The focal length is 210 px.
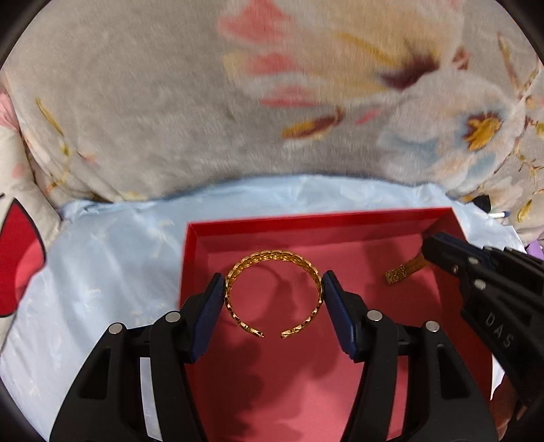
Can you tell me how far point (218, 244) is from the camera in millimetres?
165

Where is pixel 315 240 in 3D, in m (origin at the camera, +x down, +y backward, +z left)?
(0.017, -0.174, -0.036)

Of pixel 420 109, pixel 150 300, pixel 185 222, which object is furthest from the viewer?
pixel 185 222

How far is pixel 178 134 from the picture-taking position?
0.170m

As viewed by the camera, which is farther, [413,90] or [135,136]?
[135,136]

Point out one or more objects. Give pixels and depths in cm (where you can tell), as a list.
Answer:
- chain bracelet (403, 272)
- gold open cuff bracelet (272, 256)
- grey floral blanket (238, 102): 14.5 cm
- red tray (306, 221): 15.1 cm

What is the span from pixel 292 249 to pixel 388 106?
0.498 ft

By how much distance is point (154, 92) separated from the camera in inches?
5.00

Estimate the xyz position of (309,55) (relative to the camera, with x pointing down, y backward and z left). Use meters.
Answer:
(-0.113, -0.108, -0.026)

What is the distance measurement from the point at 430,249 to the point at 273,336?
133mm

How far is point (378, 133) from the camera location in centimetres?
16.5

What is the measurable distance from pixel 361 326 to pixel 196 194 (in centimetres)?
22.0

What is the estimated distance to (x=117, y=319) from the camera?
0.141 m

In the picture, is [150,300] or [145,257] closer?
[150,300]

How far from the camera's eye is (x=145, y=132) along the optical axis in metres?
0.161

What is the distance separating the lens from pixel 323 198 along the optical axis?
22.1cm

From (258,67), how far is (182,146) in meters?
0.107

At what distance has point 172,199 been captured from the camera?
231mm
